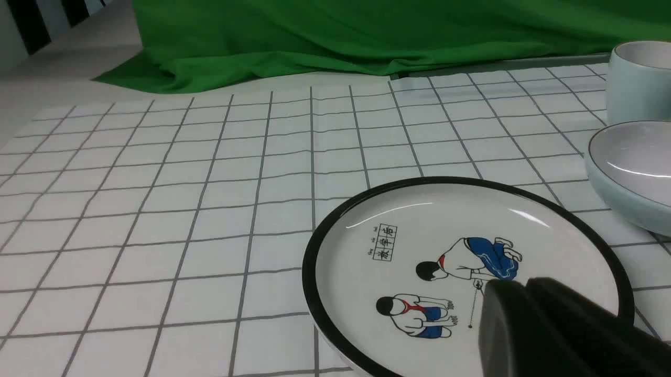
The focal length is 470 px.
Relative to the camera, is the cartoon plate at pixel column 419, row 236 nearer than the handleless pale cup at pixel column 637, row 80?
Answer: Yes.
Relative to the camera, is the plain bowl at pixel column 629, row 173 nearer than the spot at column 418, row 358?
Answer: No.
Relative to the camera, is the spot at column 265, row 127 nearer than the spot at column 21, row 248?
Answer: No.
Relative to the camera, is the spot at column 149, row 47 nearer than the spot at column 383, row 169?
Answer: No.
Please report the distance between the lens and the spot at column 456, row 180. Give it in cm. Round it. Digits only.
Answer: 36
